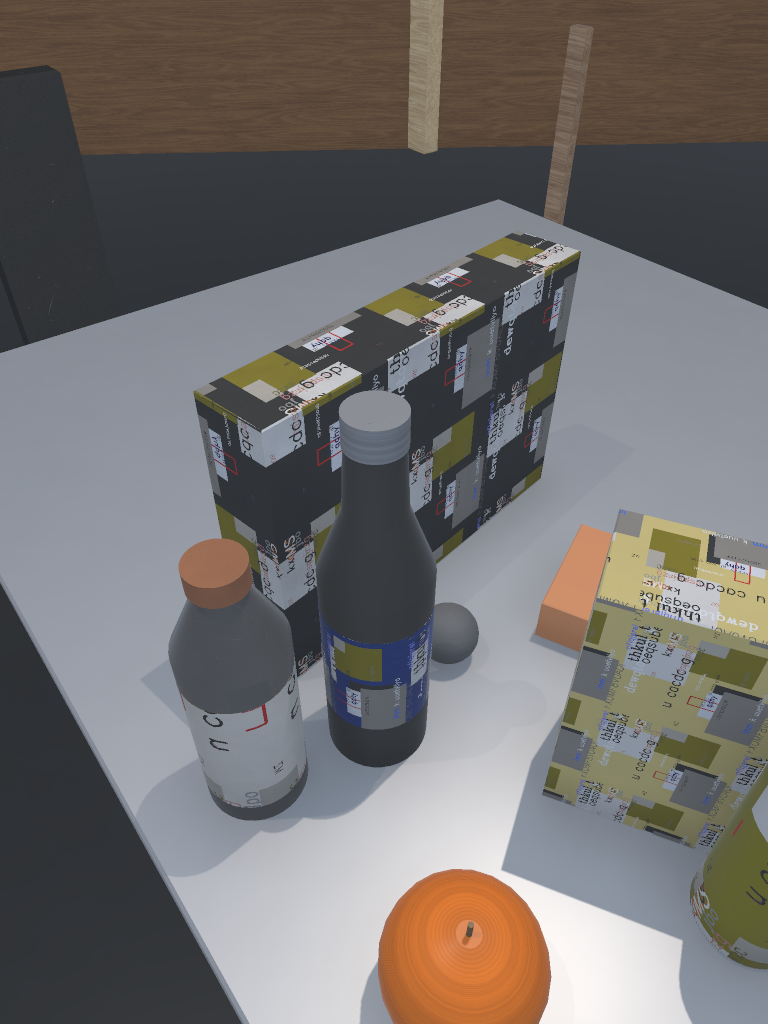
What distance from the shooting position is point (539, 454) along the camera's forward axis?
620 mm

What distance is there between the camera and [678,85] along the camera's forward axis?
332.3 cm

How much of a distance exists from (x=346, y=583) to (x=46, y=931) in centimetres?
92.3

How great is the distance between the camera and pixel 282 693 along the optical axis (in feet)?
1.199

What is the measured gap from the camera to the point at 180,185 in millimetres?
3067

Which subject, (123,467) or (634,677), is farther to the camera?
(123,467)

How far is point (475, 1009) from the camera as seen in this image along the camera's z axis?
11.86 inches

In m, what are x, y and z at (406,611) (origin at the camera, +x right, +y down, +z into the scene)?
(0.011, 0.047, 0.360)

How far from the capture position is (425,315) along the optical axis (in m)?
0.445

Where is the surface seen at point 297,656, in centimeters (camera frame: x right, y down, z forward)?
(-5.4, 9.1, 48.0)

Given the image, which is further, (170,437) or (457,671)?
(170,437)

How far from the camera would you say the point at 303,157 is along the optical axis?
3329 mm

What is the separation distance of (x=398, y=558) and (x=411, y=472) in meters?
0.141

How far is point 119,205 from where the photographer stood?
2.904 metres

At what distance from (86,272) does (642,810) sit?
4.287 ft

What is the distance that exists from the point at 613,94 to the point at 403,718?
11.922 ft

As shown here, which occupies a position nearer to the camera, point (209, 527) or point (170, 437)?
point (209, 527)
